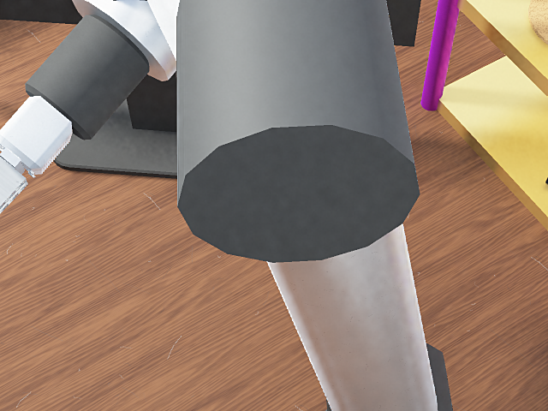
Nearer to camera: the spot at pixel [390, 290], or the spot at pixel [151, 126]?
The spot at pixel [390, 290] is closest.
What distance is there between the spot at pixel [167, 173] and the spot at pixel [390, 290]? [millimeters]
Close to 525 mm.
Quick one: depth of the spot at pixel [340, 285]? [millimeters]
Its depth is about 493 mm.
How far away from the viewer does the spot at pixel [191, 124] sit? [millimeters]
About 389 mm.
